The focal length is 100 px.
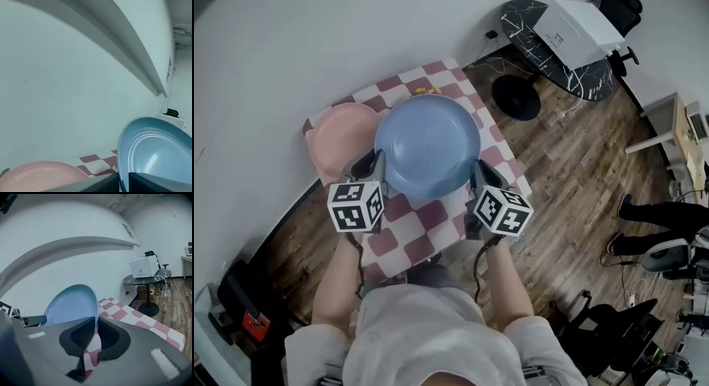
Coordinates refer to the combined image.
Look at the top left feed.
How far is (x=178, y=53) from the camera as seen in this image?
224.4cm

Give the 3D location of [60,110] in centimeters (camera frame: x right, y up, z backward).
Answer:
(-17.7, -6.5, -48.4)

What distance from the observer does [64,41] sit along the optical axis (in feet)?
1.51

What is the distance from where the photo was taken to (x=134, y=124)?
14.2cm

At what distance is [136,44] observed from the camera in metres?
0.71

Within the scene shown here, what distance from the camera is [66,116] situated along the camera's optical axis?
512 mm

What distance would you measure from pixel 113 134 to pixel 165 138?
0.74 m

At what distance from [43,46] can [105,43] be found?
38.2 centimetres

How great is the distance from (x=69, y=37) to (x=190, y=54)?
3247mm

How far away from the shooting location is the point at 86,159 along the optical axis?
1.191 feet

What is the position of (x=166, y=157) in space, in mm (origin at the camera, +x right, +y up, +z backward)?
(124, -106, -121)

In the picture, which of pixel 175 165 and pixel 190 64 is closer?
pixel 175 165

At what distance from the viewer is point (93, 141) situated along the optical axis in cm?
66.2

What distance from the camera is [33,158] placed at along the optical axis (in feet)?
1.26

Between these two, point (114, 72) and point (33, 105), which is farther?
point (114, 72)

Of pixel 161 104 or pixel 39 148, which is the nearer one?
pixel 39 148

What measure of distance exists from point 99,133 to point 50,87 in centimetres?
46.4
